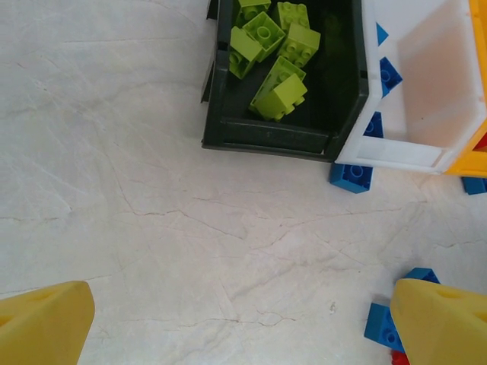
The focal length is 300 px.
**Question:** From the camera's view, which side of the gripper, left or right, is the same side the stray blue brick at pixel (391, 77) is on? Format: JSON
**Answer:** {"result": "right"}

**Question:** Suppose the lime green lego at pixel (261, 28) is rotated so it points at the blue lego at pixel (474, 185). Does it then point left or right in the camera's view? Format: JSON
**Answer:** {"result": "right"}

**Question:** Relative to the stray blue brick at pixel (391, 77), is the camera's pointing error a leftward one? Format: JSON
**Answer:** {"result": "yes"}

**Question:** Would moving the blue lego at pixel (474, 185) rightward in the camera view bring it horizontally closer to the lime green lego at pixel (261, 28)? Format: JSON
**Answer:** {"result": "no"}

